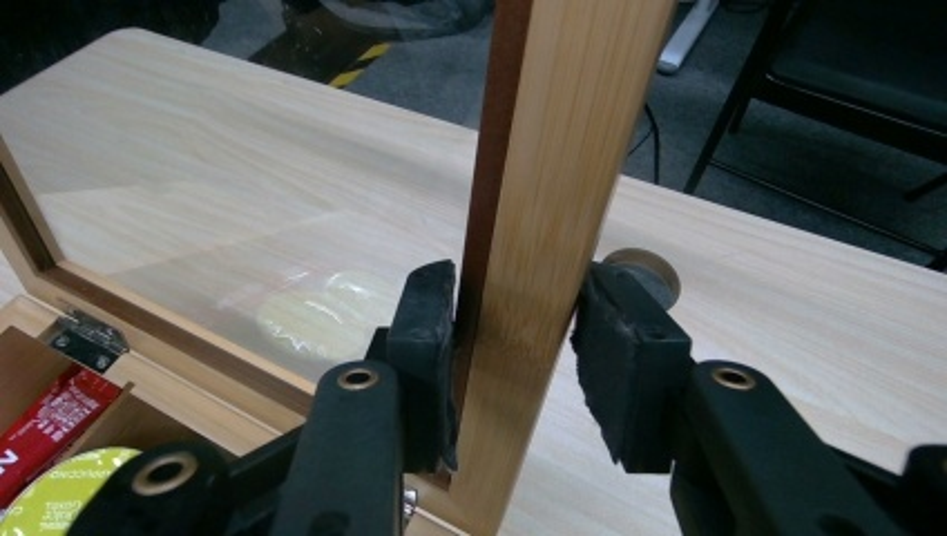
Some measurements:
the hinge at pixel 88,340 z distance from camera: 7.9 in
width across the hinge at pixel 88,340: 0.7 in
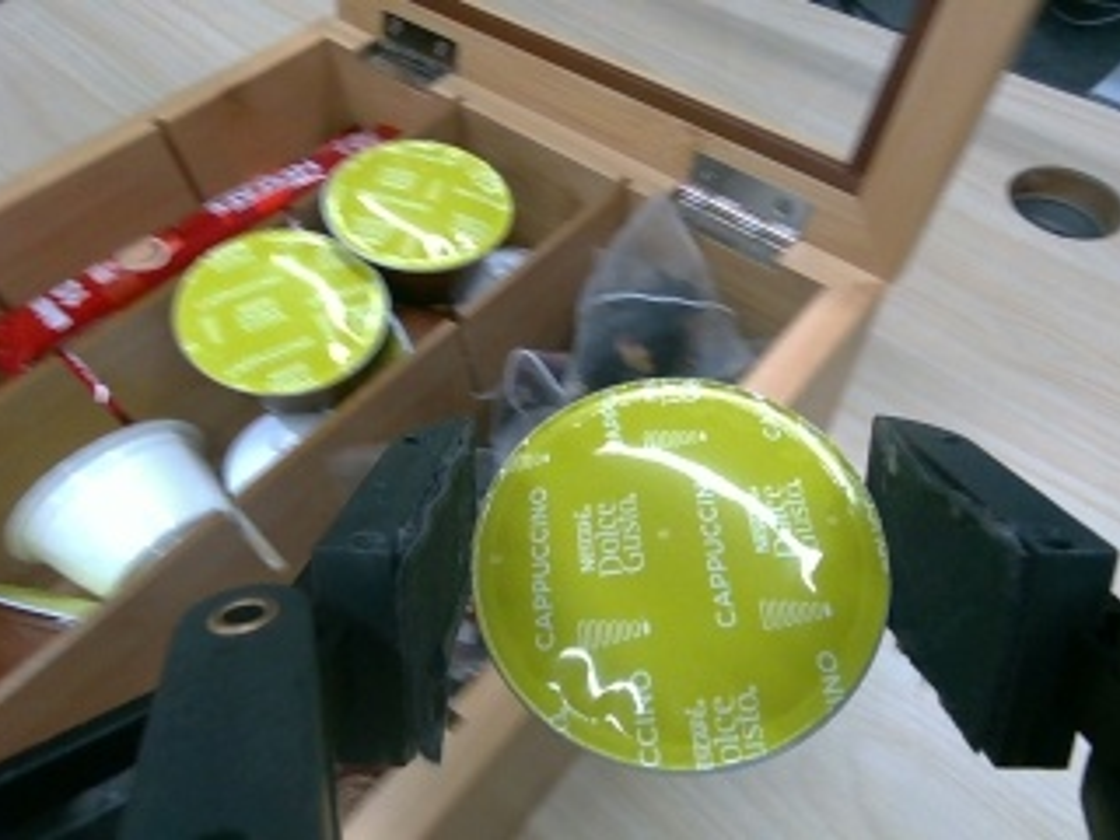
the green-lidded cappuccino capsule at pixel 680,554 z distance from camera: 3.2 in
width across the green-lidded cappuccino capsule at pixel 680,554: 1.7 in
